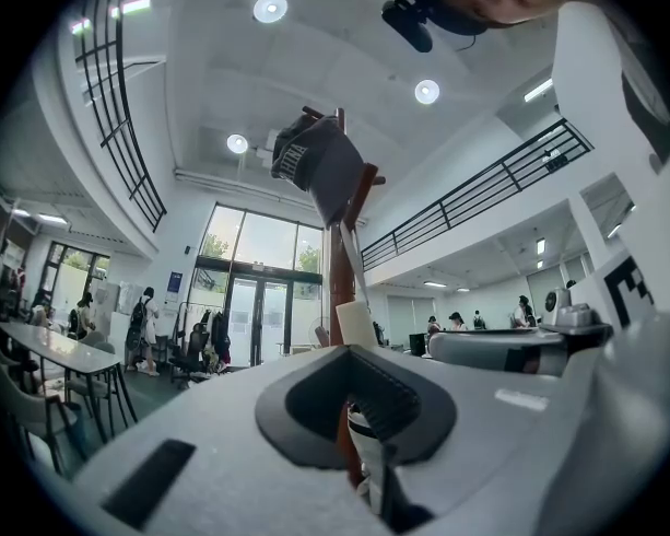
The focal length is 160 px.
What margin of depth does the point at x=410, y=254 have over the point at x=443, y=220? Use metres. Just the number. 0.67
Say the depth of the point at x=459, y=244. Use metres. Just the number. 2.64
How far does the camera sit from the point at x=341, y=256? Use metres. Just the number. 0.19
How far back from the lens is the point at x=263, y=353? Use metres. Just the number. 3.24
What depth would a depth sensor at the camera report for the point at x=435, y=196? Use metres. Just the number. 3.24
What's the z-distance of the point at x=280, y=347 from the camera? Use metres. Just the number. 3.42
